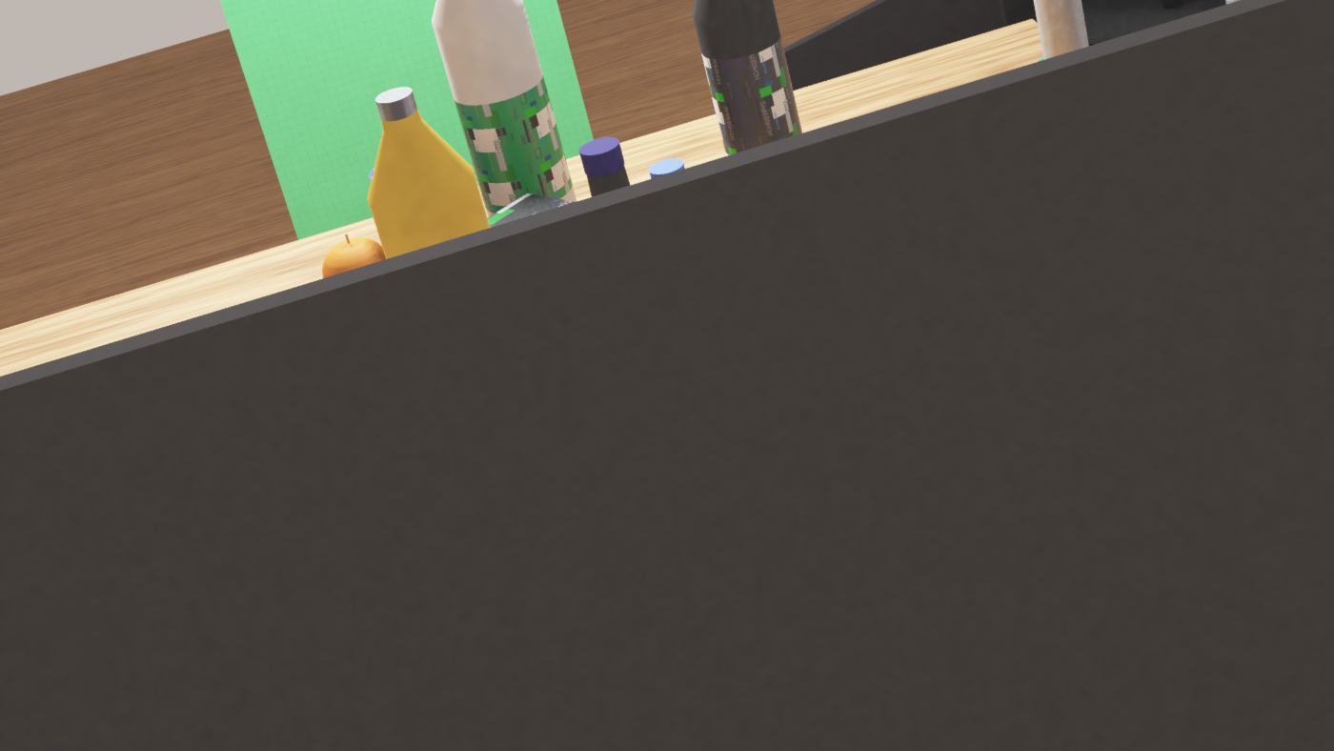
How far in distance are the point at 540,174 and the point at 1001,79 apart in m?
1.018

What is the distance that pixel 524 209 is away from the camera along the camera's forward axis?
2385 mm

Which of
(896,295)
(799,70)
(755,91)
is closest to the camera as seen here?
(896,295)

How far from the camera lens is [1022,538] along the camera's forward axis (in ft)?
5.281

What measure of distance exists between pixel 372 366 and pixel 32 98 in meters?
5.142

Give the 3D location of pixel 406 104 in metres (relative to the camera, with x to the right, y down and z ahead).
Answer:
(-0.204, -0.212, 2.020)

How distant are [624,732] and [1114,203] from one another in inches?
17.43

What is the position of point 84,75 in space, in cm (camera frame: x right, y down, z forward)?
(-145.4, -74.8, 643.9)

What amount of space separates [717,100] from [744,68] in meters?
0.049

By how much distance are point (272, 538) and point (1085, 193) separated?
51.7 centimetres

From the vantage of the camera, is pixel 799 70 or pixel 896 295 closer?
pixel 896 295

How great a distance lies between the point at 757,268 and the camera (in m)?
1.496

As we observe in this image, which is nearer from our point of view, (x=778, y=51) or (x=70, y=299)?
(x=778, y=51)

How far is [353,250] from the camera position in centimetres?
243.3

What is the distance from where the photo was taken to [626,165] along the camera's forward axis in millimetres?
2623

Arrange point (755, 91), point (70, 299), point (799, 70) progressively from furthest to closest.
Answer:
point (70, 299)
point (799, 70)
point (755, 91)

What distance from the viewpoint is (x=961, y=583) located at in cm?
161.4

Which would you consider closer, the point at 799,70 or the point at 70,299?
the point at 799,70

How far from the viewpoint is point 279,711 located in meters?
1.549

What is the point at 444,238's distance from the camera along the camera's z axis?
2.040 meters

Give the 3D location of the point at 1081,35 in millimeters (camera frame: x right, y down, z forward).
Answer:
(397, -325, 2469)

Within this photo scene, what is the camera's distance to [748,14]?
7.783ft

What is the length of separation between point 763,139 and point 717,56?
9.1cm
